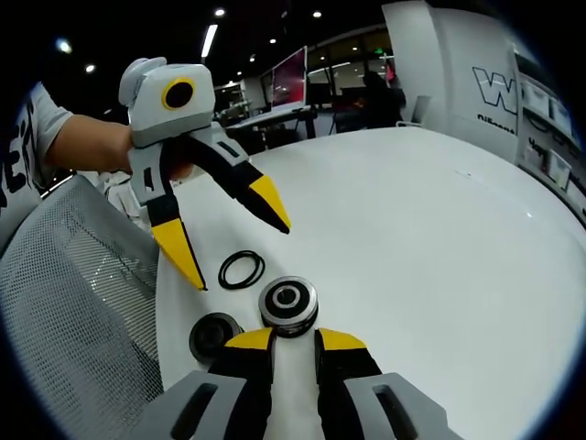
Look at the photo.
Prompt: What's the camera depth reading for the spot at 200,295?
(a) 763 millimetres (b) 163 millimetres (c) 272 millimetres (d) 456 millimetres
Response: b

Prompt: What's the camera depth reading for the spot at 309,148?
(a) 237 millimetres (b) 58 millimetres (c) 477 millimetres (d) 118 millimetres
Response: c

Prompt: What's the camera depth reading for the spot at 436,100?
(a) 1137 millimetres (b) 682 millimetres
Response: a

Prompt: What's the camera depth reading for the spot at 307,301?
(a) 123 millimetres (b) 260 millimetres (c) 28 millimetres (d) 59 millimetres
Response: a

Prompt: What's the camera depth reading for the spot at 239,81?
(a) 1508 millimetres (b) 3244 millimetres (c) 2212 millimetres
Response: b

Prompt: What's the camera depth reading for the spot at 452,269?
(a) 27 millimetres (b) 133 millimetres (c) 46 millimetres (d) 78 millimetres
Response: b

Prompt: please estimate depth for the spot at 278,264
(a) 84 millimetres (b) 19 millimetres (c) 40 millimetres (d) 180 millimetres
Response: d

